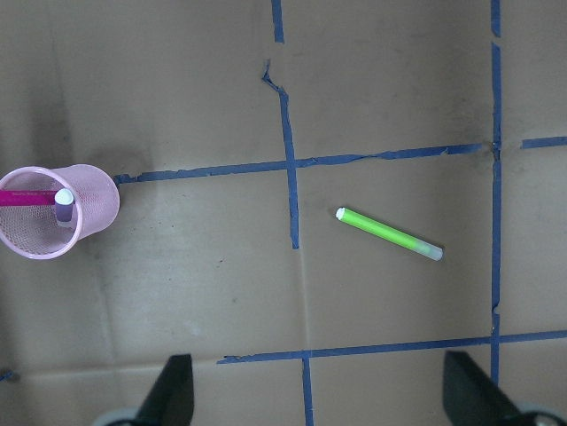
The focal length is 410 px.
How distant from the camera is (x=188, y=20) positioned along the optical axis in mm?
449

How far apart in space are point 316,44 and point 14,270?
451 mm

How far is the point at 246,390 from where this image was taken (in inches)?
20.76

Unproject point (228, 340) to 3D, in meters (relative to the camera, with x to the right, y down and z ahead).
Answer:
(-0.076, 0.164, 0.515)

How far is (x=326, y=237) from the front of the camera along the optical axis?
492 millimetres

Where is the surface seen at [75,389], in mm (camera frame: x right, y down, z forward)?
(-276, 232, 528)

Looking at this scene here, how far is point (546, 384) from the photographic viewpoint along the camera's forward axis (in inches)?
20.63

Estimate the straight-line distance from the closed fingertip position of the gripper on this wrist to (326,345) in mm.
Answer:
375

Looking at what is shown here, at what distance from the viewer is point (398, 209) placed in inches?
19.09

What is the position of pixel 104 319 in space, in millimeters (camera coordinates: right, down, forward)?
(-231, 137, 511)

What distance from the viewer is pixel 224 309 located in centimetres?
50.8

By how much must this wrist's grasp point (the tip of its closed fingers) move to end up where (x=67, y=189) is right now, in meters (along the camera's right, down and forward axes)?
(-0.218, -0.079, 0.224)

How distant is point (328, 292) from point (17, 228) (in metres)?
0.346

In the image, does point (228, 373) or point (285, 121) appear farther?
point (228, 373)

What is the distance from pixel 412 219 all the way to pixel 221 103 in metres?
0.260

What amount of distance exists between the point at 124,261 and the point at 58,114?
18.5 centimetres

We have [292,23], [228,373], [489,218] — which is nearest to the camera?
[292,23]

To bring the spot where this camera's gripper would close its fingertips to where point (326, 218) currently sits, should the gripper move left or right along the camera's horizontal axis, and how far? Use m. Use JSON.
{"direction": "right", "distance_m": 0.034}

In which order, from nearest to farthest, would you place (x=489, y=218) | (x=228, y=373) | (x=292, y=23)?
(x=292, y=23) < (x=489, y=218) < (x=228, y=373)

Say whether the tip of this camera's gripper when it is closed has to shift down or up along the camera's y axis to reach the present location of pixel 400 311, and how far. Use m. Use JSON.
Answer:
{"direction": "down", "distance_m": 0.066}

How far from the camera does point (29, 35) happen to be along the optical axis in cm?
45.2

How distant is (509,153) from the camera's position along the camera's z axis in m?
0.473

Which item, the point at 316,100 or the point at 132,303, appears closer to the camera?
the point at 316,100

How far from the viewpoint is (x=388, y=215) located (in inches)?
19.15

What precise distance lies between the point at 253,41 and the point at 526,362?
20.29 inches

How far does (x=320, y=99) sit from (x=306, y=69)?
0.037 metres
